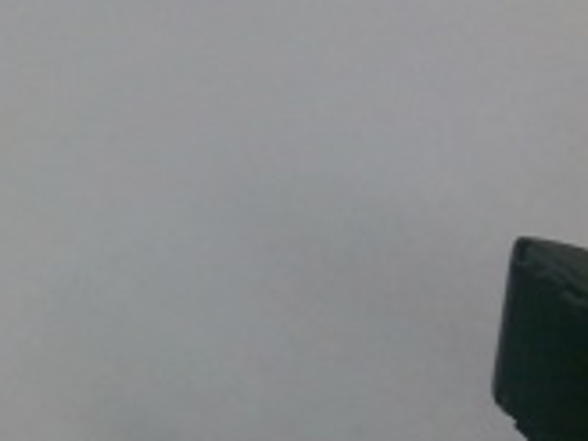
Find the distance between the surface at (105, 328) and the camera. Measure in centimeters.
17.0cm.
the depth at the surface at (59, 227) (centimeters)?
18.8cm.
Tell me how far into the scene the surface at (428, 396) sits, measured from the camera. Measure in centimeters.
16.6cm.
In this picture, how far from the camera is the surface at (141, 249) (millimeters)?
186mm.
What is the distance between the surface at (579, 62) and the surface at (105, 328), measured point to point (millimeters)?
162mm.
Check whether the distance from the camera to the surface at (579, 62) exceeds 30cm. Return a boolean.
False
